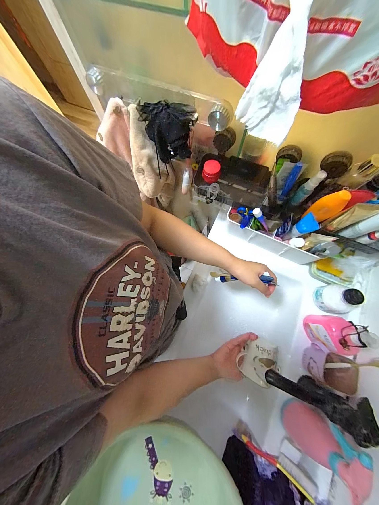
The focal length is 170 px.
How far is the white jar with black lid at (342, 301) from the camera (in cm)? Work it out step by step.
Opposite edges: (312, 294), (363, 303)
Physical span: about 14.4 cm
Span in pixels = sqrt((363 - 312)^2 + (303 - 294)^2) = 52 px
Depth = focal length * physical span / span in pixels = 170 * 14.4 / 52 = 47.1 cm
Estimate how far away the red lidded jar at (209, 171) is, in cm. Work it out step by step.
Opposite edges: (210, 159), (210, 184)
Physical span: about 7.5 cm
Span in pixels = 184 - 159 = 25 px
Depth = focal length * physical span / span in pixels = 170 * 7.5 / 25 = 51.0 cm
